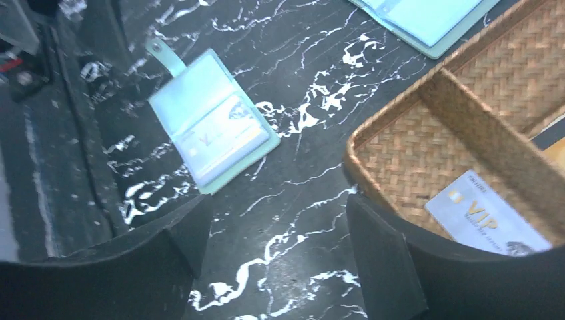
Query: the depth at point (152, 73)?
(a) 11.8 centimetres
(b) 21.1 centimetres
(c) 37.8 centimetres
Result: c
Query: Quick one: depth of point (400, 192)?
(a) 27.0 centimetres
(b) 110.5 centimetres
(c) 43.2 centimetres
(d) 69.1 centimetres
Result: a
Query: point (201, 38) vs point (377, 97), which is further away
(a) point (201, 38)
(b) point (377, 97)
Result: a
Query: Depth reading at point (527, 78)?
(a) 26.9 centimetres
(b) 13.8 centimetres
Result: a
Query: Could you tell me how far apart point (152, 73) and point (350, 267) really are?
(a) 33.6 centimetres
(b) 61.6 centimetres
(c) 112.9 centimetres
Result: a
